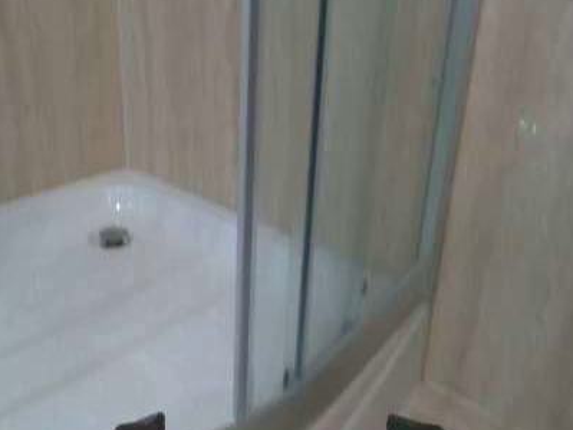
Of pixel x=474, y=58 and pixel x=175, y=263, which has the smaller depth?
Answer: Pixel x=474, y=58.
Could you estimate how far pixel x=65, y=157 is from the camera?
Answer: 1208 millimetres.
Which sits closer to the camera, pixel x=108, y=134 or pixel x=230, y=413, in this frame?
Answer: Pixel x=230, y=413.
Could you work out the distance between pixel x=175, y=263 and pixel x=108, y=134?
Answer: 431 millimetres.
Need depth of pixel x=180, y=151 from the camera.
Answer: 1208 millimetres.
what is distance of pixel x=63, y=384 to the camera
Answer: 705 millimetres.
